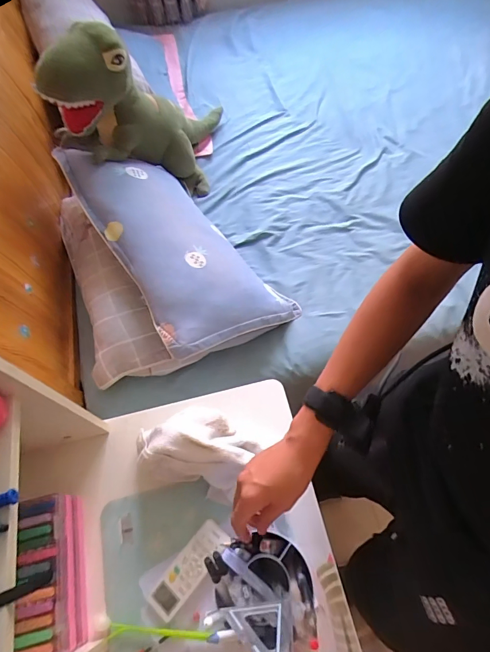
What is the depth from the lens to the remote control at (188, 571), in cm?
54.4
